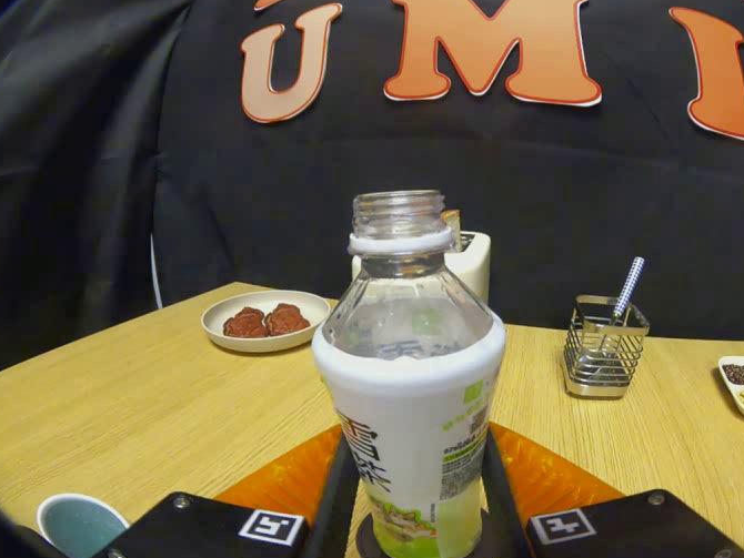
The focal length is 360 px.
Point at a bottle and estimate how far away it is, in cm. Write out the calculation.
Position in the image: (409, 340)
Edge pixels: (315, 364), (494, 387)
Apparent span = √((494 − 315)² + (387 − 364)²) = 180 px
Real span ≈ 4.9 cm
Distance from the camera = focal length × real span / apparent span = 360 × 4.9 / 180 = 9.8 cm
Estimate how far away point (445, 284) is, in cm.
10.1
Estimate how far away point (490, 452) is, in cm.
11.9
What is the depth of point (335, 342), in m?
0.094
